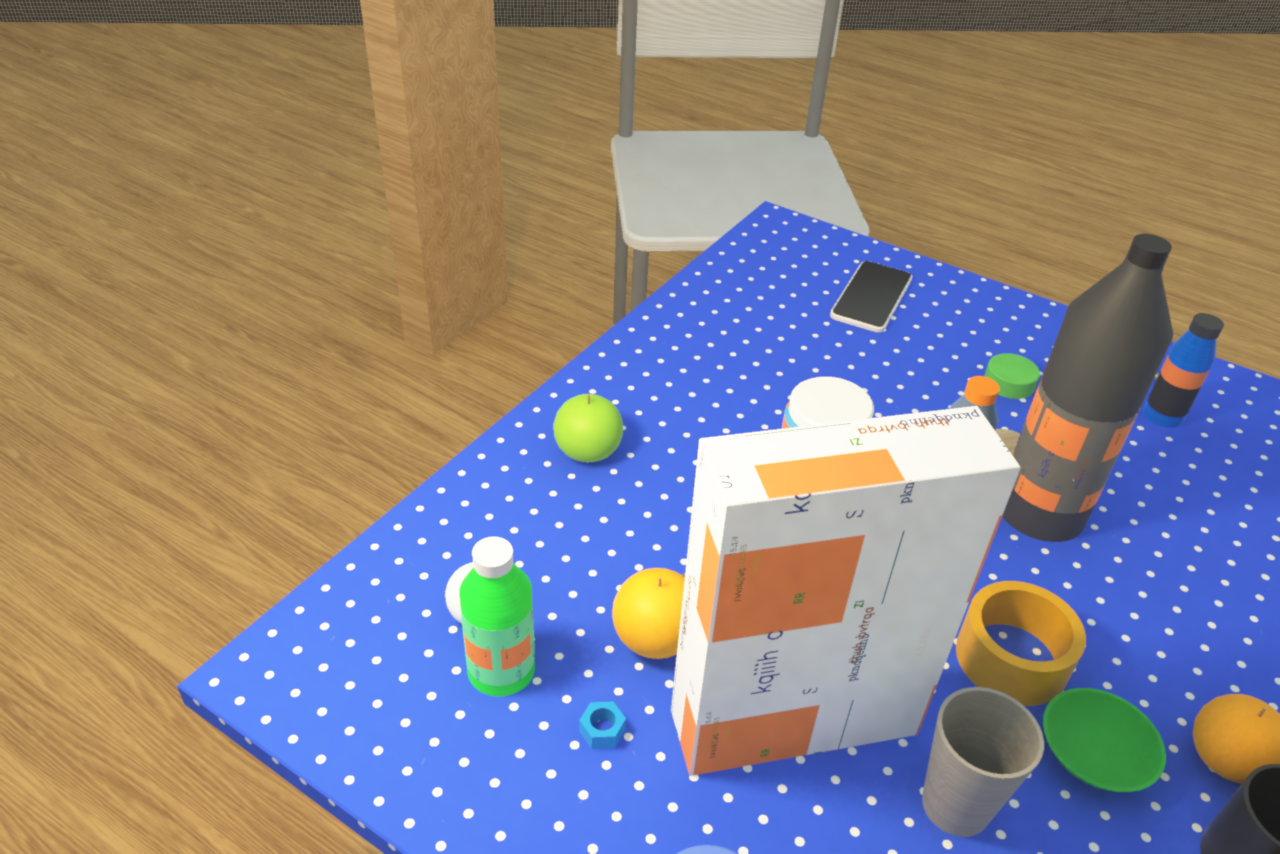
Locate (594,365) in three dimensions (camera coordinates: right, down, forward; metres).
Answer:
(-0.052, -0.071, 1.209)

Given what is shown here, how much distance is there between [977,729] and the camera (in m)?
0.79

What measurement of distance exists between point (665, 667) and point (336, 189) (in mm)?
2249

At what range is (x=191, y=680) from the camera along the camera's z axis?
0.87 metres

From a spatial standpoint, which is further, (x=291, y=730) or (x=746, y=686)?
(x=291, y=730)

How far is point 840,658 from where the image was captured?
2.485 feet

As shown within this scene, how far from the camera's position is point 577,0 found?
3.69m

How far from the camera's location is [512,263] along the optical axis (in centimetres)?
257.1

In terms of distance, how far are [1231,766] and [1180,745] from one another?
0.176 ft

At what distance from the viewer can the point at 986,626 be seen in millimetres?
945

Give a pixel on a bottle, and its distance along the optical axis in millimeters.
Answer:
[1091, 394], 911 millimeters

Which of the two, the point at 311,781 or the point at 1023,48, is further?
the point at 1023,48

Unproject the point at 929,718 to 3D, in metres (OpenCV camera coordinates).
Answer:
(0.240, 0.242, 0.870)

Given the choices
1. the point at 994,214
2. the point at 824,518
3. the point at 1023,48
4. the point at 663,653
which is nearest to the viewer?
the point at 824,518

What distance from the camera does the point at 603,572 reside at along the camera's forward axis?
3.197 feet

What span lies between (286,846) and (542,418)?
0.76 metres

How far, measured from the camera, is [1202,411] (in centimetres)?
119.1

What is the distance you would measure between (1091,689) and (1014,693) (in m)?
0.06
